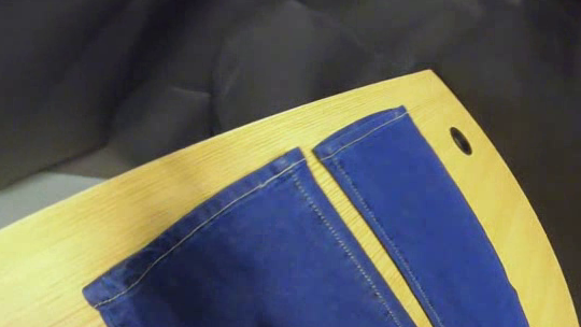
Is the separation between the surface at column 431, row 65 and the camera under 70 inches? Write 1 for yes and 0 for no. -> 1
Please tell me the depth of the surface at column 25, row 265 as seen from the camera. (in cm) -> 15.4 centimeters.
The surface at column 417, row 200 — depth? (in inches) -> 14.3 inches.
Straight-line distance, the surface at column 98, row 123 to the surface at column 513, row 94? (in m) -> 0.977 meters.
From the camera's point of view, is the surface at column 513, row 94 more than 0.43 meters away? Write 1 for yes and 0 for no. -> 1
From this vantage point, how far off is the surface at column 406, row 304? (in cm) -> 28.0 centimeters.
